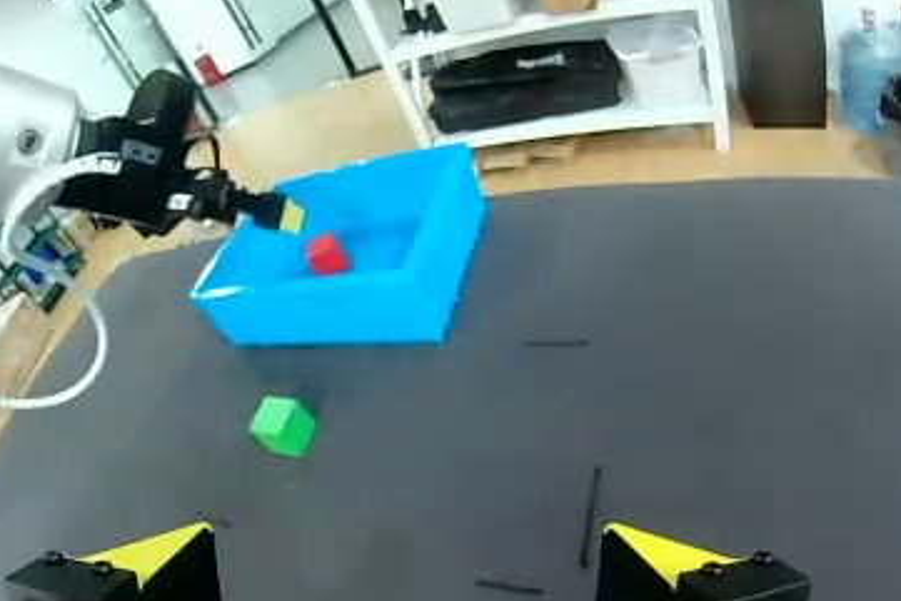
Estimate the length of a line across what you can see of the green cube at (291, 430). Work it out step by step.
Actual size ≈ 4.5 cm
Opposite edges: (255, 412), (311, 440)
Apparent size = sqrt((311 - 255)^2 + (440 - 412)^2) = 63 px
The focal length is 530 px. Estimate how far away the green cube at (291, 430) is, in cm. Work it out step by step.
Depth = focal length * actual size / apparent size = 530 * 4.5 / 63 = 37.9 cm
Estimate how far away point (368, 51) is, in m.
3.19
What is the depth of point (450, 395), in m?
0.35
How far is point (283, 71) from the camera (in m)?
3.49
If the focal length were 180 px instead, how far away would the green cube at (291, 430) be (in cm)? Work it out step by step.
Depth = focal length * actual size / apparent size = 180 * 4.5 / 63 = 12.9 cm
